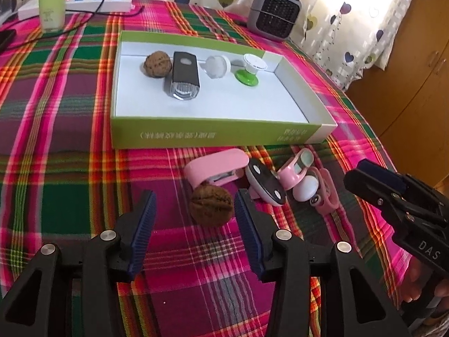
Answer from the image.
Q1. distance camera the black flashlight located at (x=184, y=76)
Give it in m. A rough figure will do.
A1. 0.20 meters

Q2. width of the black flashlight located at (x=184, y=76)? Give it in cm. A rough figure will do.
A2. 3 centimeters

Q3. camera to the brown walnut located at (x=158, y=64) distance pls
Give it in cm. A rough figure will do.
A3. 20 centimeters

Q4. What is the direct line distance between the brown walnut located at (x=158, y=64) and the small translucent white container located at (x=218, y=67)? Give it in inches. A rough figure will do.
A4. 3 inches

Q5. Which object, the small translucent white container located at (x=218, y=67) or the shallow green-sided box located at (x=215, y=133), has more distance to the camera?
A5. The small translucent white container

